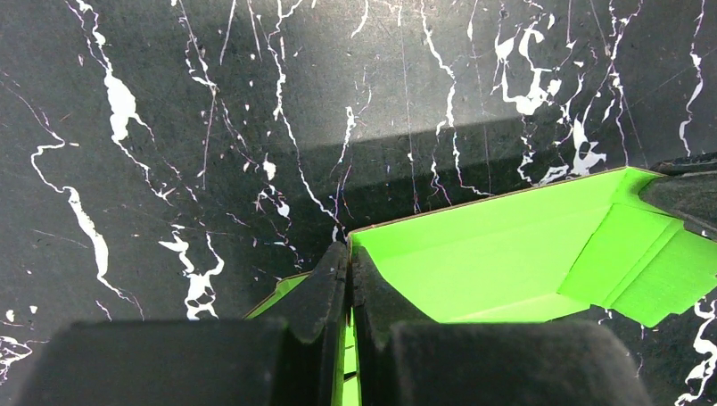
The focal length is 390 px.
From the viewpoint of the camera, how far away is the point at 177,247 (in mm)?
194

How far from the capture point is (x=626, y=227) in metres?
0.18

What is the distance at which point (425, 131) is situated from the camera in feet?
0.62

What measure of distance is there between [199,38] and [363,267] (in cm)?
11.9

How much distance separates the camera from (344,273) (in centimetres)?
11.1

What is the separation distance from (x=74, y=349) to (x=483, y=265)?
17.3cm

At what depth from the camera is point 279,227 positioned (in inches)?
7.80

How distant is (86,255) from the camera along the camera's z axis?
188mm

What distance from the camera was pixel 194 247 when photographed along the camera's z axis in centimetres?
19.5

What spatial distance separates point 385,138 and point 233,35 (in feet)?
0.27

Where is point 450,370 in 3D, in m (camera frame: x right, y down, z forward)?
(0.007, 0.013, 0.031)

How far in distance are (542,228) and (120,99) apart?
0.631ft

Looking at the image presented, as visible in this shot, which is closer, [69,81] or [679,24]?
[69,81]

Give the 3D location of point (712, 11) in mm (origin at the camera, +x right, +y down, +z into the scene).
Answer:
(173, -94, 189)

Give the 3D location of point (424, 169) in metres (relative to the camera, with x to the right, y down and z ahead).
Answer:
(0.033, -0.017, 0.198)

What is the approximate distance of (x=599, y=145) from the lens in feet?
0.68

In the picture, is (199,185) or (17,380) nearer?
(199,185)

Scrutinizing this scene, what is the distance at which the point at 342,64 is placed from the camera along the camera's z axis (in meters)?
0.17

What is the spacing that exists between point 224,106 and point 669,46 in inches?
8.63

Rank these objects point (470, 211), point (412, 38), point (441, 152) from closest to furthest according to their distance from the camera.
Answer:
point (470, 211)
point (412, 38)
point (441, 152)

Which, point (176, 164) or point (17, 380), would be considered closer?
point (176, 164)

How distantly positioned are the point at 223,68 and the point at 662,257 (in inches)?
8.57

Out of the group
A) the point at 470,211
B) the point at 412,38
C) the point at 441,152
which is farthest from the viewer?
the point at 441,152
